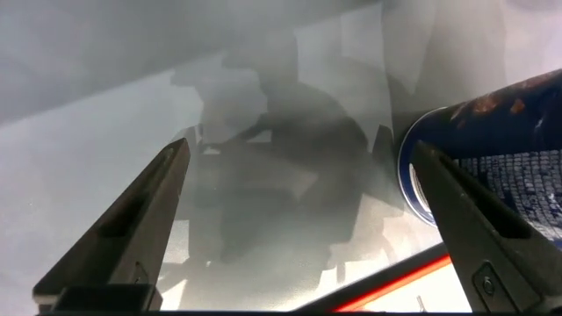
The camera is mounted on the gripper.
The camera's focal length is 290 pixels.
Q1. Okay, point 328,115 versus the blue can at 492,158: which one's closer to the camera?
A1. blue can at 492,158

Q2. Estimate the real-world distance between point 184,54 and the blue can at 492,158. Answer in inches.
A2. 5.3

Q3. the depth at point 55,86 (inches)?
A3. 5.1

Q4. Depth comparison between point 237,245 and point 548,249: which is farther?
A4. point 237,245

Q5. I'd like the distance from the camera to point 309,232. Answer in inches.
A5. 5.6

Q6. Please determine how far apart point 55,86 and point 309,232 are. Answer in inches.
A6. 5.4

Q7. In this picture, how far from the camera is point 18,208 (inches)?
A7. 4.9

